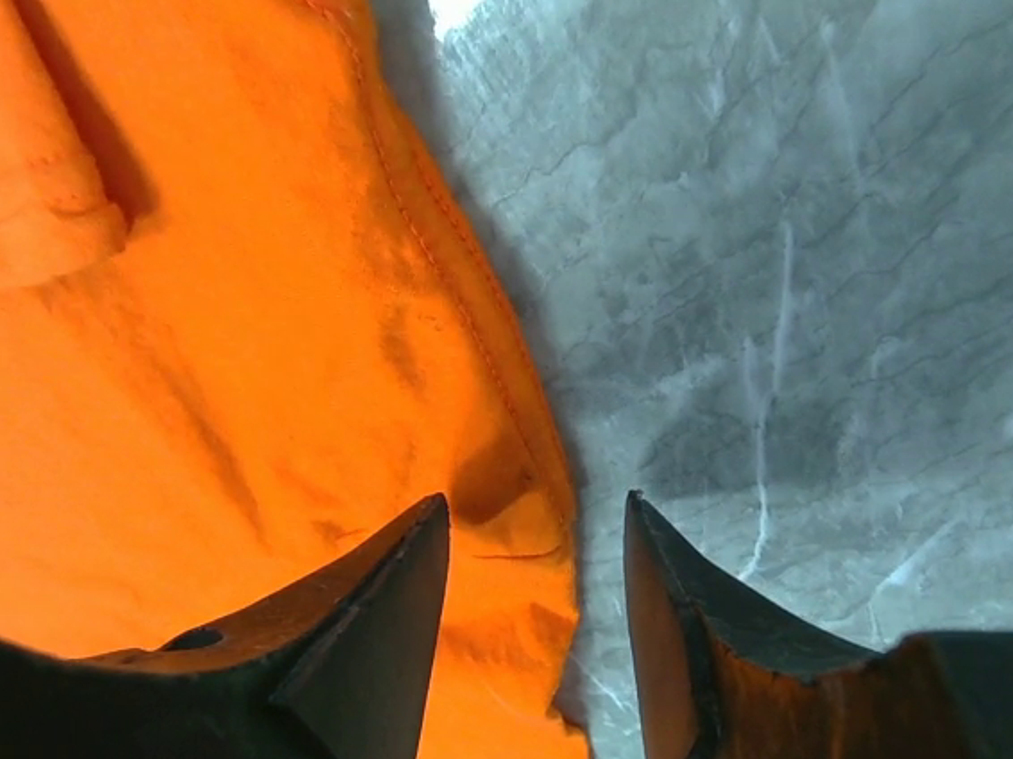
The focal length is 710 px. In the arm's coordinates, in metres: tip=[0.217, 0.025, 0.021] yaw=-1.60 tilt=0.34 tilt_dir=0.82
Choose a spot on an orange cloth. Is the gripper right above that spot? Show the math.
Orange cloth: pixel (208, 403)
Going straight down, the gripper lands at: (538, 502)
Error right in the image ~ -0.081 m
Error up in the image ~ 0.011 m
Image right, in the arm's axes = (cos(yaw), sin(yaw)) = (cos(-1.60), sin(-1.60)) = (-0.029, -1.000)
Image up, in the arm's axes = (-sin(yaw), cos(yaw)) = (1.000, -0.029)
Move = error right * image right + error up * image up = -0.081 * (-0.029, -1.000) + 0.011 * (1.000, -0.029) = (0.013, 0.081) m
Target = tip + move = (0.217, 0.025) + (0.013, 0.081) = (0.230, 0.106) m
Distance to move = sqrt(0.013**2 + 0.081**2) = 0.082 m
Lined up (within 0.02 m)? 0.082 >= 0.02, so no
